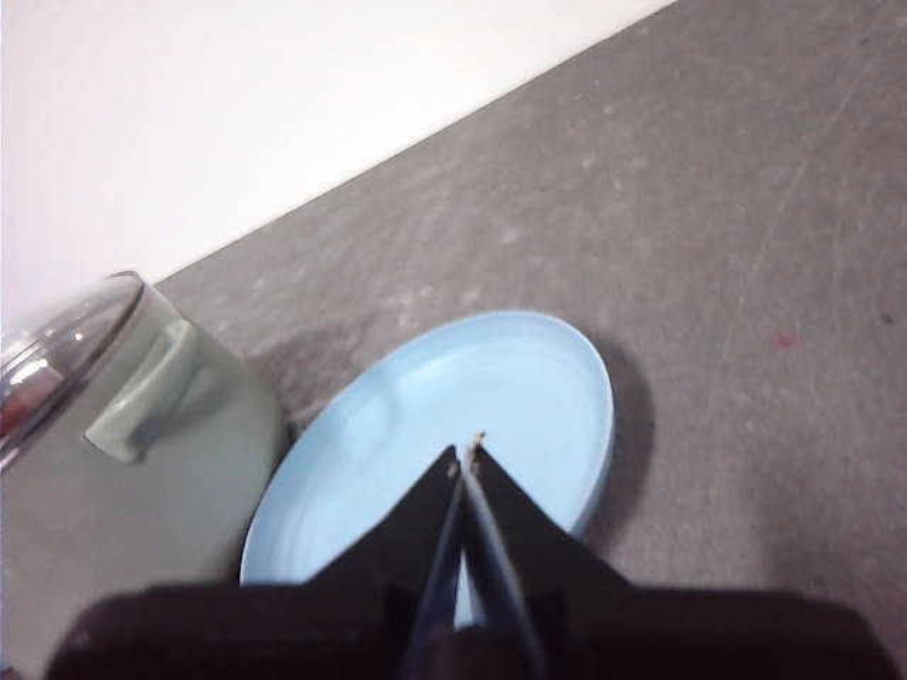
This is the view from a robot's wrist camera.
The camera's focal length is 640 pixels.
In the photo, the lid near (51,347) is found to the left of the gripper.
In the photo, the blue plate near (517,376) is found to the right of the gripper.
The gripper's remaining advance to be level with the lid near (51,347) is 28 centimetres.
